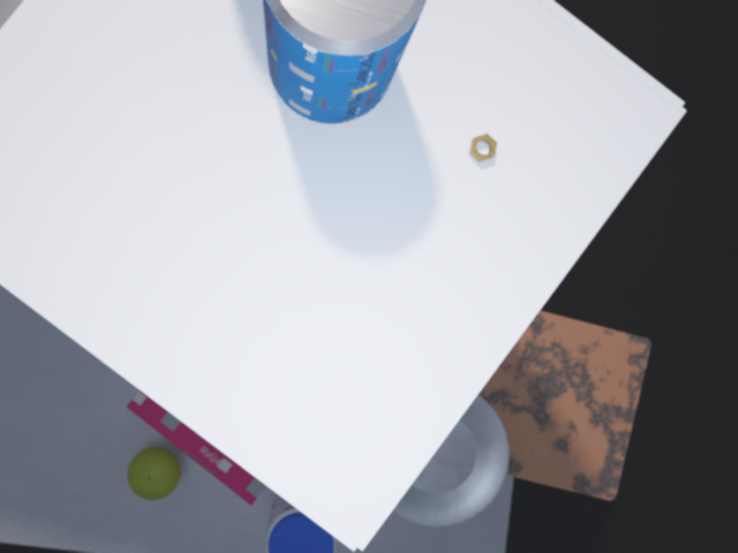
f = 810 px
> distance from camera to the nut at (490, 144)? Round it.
Approx. 17in.
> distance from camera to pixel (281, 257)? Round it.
Approx. 17in.
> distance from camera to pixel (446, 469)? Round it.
Approx. 41in.
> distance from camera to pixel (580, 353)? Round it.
Approx. 42in.
